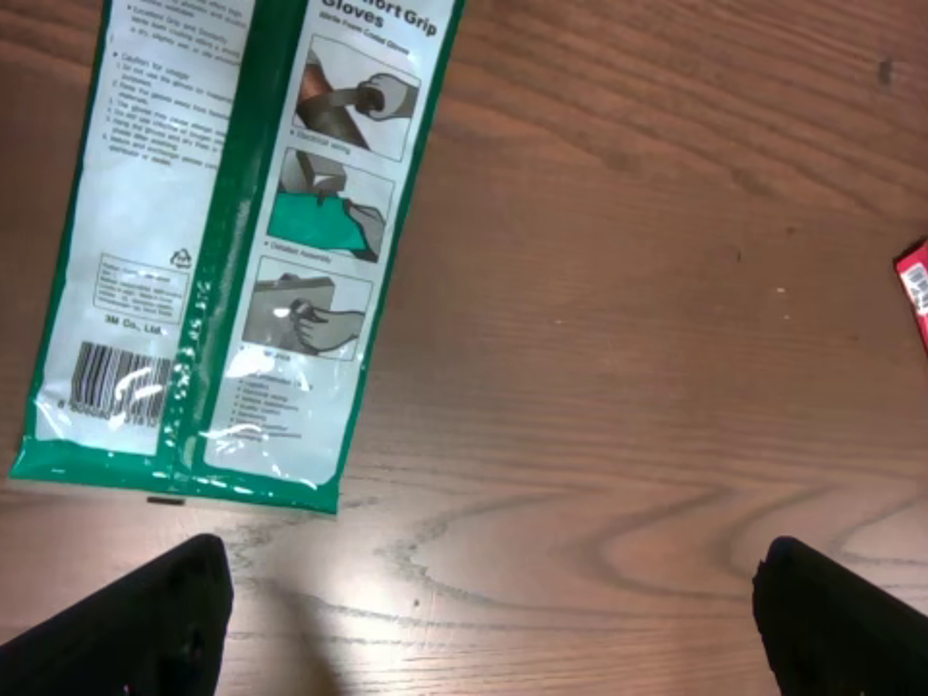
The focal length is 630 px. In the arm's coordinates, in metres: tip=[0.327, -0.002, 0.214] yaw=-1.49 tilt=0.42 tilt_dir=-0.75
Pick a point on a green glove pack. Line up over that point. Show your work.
Green glove pack: pixel (261, 97)
Where the gripper would land: (344, 344)
Error right in the picture ≈ -0.030 m
Error up in the picture ≈ 0.107 m
Picture right, in the arm's axes = (cos(yaw), sin(yaw)) = (cos(-1.49), sin(-1.49)) = (0.081, -0.997)
Picture up, in the arm's axes = (-sin(yaw), cos(yaw)) = (0.997, 0.081)
Move = error right × picture right + error up × picture up = -0.030 × (0.081, -0.997) + 0.107 × (0.997, 0.081) = (0.104, 0.039) m
Target = tip + move = (0.327, -0.002) + (0.104, 0.039) = (0.431, 0.037) m
Distance to move = √(0.104² + 0.039²) = 0.111 m
Already lined up (within 0.02 m)? 0.111 ≥ 0.02, so no
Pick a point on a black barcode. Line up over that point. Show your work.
Black barcode: pixel (120, 377)
Where the gripper would land: (344, 344)
Error right in the picture ≈ -0.093 m
Error up in the picture ≈ -0.011 m
Picture right, in the arm's axes = (cos(yaw), sin(yaw)) = (cos(-1.49), sin(-1.49)) = (0.081, -0.997)
Picture up, in the arm's axes = (-sin(yaw), cos(yaw)) = (0.997, 0.081)
Move = error right × picture right + error up × picture up = -0.093 × (0.081, -0.997) + (-0.011) × (0.997, 0.081) = (-0.018, 0.092) m
Target = tip + move = (0.327, -0.002) + (-0.018, 0.092) = (0.309, 0.090) m
Distance to move = √((-0.018)² + 0.092²) = 0.094 m
Already lined up (within 0.02 m)? 0.094 ≥ 0.02, so no
